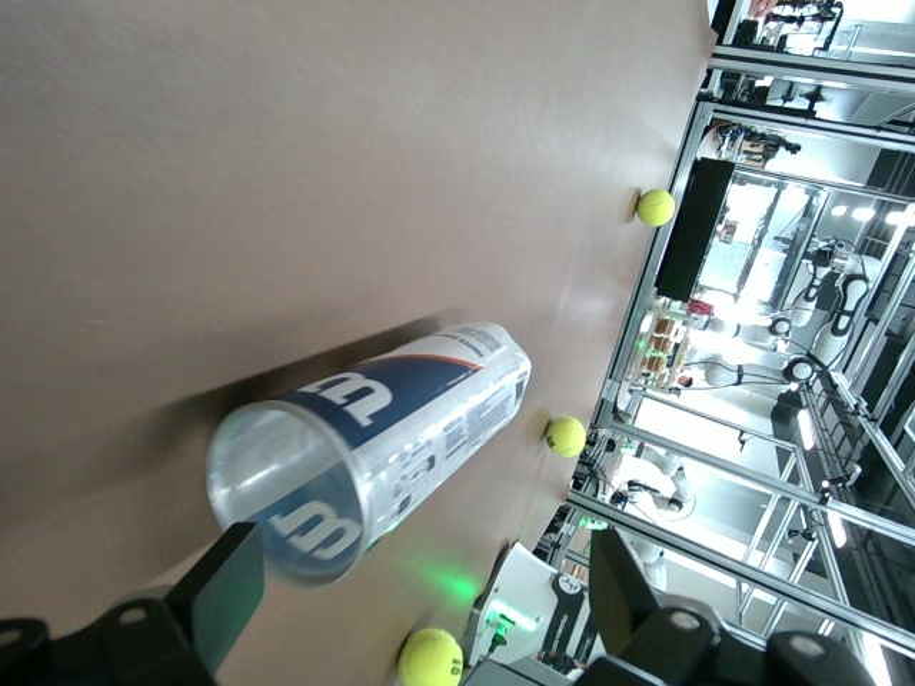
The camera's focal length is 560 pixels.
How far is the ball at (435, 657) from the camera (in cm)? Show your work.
Physical span: about 6.5 cm
Edges: (399, 657), (462, 657)
Apparent span = 462 - 399 = 63 px
Depth = focal length * physical span / apparent span = 560 * 6.5 / 63 = 57.8 cm
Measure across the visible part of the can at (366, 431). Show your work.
Physical span: about 7.0 cm
Edges: (319, 380), (426, 495)
Apparent span = sqrt((426 - 319)^2 + (495 - 380)^2) = 157 px
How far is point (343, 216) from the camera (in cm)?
25.0
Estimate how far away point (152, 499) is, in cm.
20.1
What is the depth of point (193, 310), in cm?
19.1
